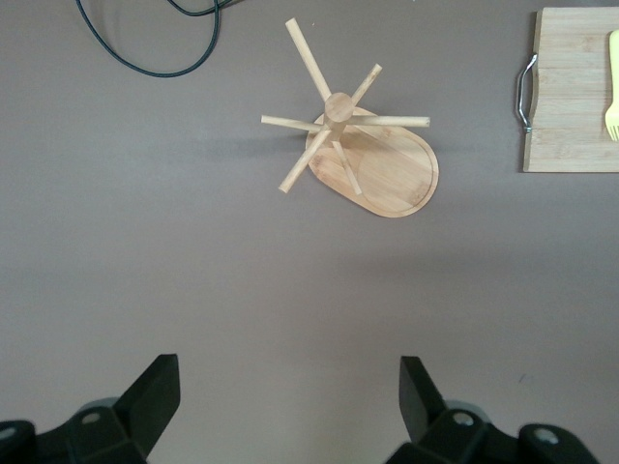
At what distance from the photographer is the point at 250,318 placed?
2.106 feet

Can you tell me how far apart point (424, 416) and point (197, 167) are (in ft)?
1.835

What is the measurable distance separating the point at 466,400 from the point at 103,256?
679 mm

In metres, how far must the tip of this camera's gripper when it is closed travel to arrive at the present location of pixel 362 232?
0.467

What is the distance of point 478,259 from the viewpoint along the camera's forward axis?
62.2 cm

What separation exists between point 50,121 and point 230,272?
373mm

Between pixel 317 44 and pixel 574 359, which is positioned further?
pixel 574 359

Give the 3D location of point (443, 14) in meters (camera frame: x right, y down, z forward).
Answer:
(0.199, -0.336, 0.565)

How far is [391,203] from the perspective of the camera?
0.600 m

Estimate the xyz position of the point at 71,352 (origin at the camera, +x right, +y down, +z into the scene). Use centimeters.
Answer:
(-42.5, 20.5, 65.4)

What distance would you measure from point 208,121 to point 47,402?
0.579 metres

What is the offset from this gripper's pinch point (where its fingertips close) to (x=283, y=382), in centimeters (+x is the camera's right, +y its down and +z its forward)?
(-4.0, 19.6, 49.6)

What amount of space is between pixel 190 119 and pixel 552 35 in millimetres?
565

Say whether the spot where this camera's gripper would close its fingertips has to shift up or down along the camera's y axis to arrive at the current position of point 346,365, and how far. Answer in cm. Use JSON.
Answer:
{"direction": "down", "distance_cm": 16.5}

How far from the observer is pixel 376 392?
66.2cm

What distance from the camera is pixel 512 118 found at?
1.925ft

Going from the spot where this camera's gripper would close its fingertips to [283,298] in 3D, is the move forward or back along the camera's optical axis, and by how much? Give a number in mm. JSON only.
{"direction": "forward", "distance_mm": 472}

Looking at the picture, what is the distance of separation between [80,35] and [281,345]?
0.590 meters

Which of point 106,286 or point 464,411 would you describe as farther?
point 106,286

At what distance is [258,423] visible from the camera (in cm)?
67.3

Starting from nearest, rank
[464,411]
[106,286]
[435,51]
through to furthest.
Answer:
[464,411], [435,51], [106,286]

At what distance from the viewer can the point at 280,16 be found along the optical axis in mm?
568

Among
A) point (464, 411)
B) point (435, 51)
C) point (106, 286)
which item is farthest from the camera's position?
point (106, 286)

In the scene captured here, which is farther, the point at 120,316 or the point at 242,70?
the point at 120,316

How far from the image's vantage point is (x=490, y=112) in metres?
0.586

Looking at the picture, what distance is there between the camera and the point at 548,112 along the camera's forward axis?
22.47 inches

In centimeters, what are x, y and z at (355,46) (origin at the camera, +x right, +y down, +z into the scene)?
(6.6, -29.1, 57.3)
